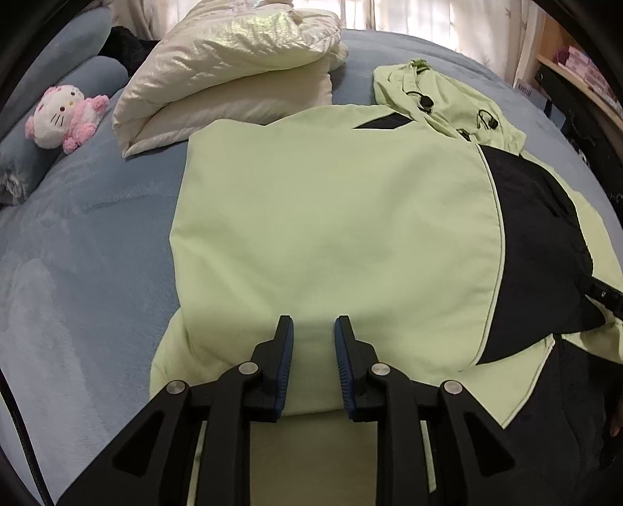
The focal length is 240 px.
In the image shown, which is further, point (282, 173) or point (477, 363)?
point (282, 173)

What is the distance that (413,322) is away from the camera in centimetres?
11.2

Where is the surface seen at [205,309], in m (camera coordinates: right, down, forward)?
(-0.053, 0.023, 0.113)

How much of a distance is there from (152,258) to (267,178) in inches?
3.95

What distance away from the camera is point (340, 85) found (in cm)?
27.5

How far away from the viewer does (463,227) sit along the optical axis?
13.4 centimetres

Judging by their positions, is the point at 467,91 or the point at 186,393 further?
the point at 467,91

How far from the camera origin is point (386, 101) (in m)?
0.222

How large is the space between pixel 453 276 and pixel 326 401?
0.096 meters

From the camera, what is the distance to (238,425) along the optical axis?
0.168 feet

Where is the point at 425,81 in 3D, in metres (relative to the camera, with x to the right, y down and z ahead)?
(0.181, -0.288, 0.262)

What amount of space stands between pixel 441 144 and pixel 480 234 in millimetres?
98

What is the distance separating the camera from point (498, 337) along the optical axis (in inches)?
4.06

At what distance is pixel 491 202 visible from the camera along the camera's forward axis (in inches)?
5.83

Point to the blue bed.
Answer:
(90, 241)

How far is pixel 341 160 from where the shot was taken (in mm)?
165

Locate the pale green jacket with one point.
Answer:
(331, 218)

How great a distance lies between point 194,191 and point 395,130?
18.1 cm

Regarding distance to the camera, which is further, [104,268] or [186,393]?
[104,268]
